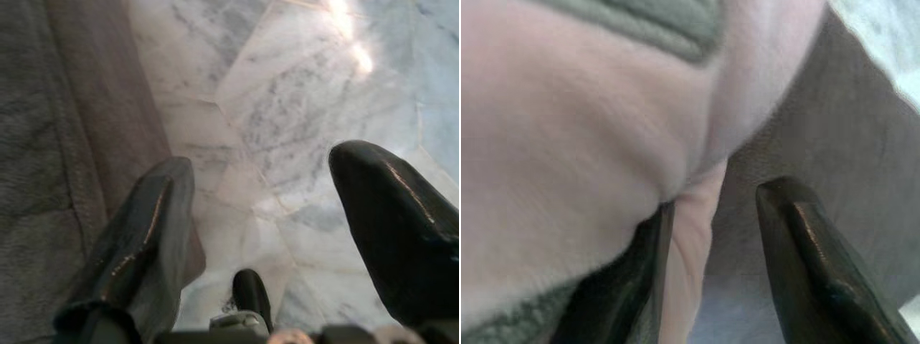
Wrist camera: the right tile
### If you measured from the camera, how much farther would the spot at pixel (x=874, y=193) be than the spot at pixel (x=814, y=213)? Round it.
Close to 4 inches.

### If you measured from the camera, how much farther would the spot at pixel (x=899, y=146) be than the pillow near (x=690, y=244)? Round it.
Close to 3 inches.

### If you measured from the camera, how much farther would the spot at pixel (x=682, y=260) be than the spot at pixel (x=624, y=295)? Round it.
Close to 2 inches.

